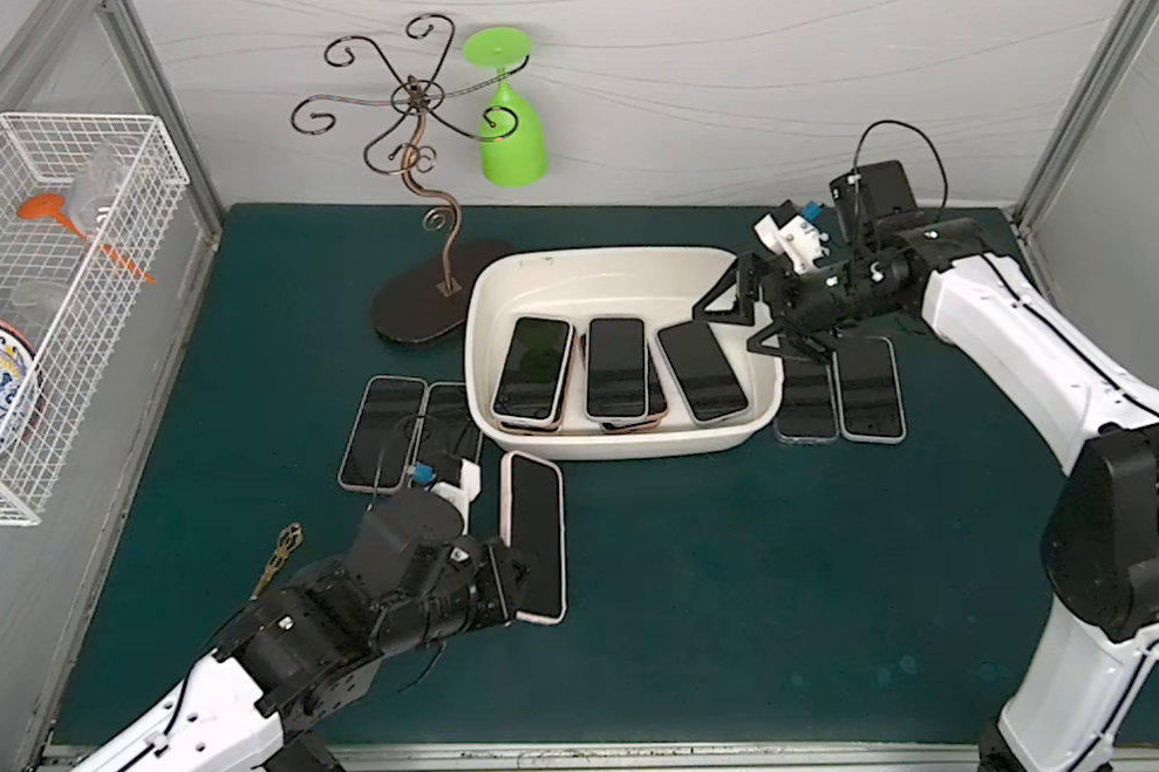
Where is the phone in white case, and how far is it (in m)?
(796, 419), 1.012 m
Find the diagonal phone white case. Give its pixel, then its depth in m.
(870, 402), 1.023 m
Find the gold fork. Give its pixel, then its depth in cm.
(293, 538), 92.8 cm
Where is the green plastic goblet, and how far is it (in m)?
(515, 145), 1.012 m
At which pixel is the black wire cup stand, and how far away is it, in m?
(424, 94), 0.916 m
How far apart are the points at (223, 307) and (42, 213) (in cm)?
35.3
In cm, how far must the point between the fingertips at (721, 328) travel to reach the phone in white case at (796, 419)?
21.0
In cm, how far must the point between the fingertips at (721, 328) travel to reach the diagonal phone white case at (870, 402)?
26.7
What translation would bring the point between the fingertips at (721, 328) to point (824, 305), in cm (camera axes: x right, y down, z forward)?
7.7, -2.5, -10.4
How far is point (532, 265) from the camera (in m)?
1.09
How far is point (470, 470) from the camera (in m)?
0.75
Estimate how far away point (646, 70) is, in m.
1.10
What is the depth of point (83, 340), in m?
0.66
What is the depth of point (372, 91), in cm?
93.5
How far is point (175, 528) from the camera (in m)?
0.92
